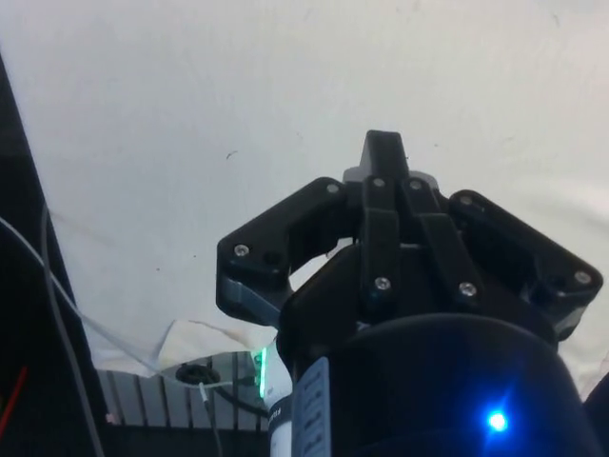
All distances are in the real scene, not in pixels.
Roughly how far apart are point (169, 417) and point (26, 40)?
0.661 meters

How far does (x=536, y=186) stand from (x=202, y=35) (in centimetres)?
40.2

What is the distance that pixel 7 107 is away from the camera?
626 mm

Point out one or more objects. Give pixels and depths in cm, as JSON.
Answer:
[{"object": "white cloth", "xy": [285, 94], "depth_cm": 59.3}]

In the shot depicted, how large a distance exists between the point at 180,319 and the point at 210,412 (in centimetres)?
22.9

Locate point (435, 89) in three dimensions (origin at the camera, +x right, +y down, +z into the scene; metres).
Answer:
(0.130, -0.150, 0.588)

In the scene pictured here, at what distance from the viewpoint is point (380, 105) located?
0.599 metres

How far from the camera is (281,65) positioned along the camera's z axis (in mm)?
572

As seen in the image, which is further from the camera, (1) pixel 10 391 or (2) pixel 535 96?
(1) pixel 10 391

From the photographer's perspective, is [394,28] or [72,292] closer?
[394,28]

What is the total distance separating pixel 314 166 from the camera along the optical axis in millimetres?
652

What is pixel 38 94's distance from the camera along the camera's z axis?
0.599 meters

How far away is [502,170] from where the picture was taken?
0.653 meters

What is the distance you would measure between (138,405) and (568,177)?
2.438ft

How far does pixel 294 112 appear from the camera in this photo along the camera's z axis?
1.991ft

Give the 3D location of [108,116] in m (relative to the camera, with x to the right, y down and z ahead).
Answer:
(-0.208, -0.129, 0.614)

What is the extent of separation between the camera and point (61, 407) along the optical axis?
3.491 feet

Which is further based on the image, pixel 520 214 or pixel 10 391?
pixel 10 391
